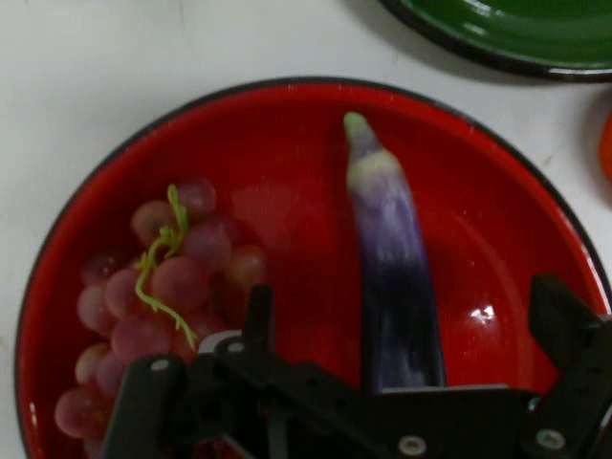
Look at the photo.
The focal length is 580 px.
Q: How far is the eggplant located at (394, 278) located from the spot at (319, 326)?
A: 58mm
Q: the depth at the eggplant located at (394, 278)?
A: 220mm
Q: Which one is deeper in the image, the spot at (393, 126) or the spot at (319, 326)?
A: the spot at (319, 326)
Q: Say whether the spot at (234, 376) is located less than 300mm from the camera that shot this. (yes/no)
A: yes
